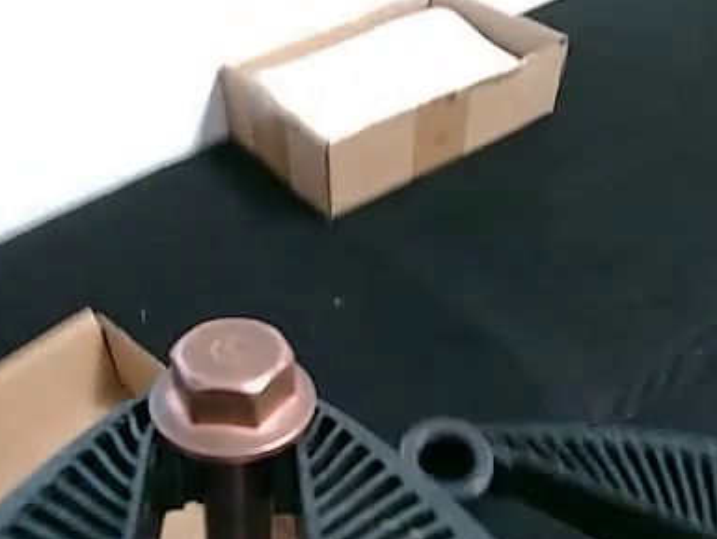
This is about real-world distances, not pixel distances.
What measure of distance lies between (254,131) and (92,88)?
115 millimetres

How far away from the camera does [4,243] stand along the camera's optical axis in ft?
1.744

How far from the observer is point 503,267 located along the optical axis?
1.585ft

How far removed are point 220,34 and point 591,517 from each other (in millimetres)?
466

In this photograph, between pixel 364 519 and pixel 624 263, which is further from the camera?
pixel 624 263

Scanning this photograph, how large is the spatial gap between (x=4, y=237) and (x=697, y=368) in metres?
0.414

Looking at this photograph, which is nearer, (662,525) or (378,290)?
(662,525)

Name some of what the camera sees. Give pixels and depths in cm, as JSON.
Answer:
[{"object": "copper bolt", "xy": [235, 379], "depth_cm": 10.7}]

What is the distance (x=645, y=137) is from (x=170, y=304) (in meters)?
0.346

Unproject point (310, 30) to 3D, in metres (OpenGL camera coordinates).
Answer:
(-0.035, 0.173, -0.609)

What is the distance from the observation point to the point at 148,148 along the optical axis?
0.569 m

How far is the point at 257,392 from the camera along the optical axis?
0.349 ft

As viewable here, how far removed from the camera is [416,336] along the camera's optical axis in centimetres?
44.1

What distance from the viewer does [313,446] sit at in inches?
4.35

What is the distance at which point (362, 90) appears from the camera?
57.7 cm

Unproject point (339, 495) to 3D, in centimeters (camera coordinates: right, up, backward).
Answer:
(-0.2, -2.6, -9.9)

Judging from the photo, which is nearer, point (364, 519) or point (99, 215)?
point (364, 519)

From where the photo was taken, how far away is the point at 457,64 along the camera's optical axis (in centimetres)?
60.9
